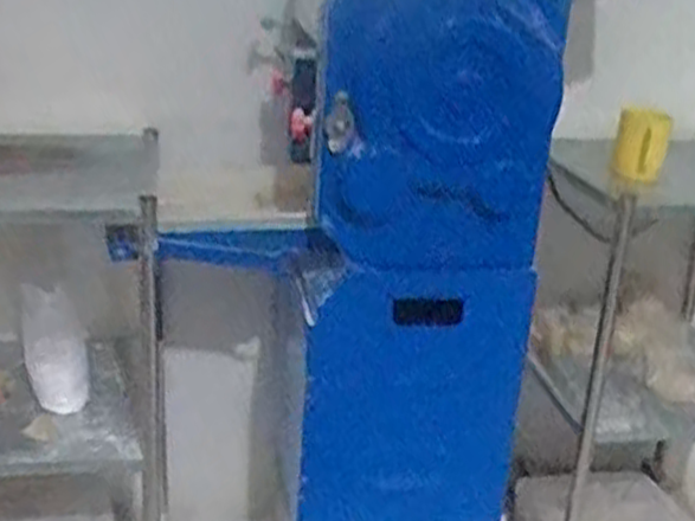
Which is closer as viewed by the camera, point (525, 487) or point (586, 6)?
point (586, 6)

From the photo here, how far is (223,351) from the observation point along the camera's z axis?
173.3 centimetres

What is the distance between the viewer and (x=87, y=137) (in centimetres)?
136.1

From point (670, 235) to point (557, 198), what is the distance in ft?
0.903

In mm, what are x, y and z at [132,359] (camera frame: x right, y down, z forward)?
(-331, 152, 1428)

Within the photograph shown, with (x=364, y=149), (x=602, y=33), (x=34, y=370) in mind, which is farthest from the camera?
(x=602, y=33)

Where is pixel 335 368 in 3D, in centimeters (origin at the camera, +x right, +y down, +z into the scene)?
(-1.7, 15.6, 134.0)

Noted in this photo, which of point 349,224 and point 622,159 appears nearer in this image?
point 349,224

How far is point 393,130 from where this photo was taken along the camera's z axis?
1.220m

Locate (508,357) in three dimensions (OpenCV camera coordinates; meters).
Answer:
(0.234, 0.140, 1.357)

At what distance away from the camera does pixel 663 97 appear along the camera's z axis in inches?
64.66

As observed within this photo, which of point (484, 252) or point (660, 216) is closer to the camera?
point (484, 252)

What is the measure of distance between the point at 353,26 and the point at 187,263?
0.483 metres

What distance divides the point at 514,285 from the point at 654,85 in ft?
1.812

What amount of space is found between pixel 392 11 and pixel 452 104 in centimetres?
15.1

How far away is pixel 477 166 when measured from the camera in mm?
1243

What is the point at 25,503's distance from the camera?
1572 mm

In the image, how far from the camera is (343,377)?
4.406 ft

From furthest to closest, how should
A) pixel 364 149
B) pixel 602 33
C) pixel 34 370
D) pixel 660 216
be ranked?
pixel 660 216 > pixel 602 33 > pixel 34 370 > pixel 364 149

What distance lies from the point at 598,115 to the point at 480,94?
522 millimetres

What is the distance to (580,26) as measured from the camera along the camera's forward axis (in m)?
1.541

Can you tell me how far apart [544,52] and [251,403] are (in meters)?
0.995

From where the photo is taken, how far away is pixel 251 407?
1883mm
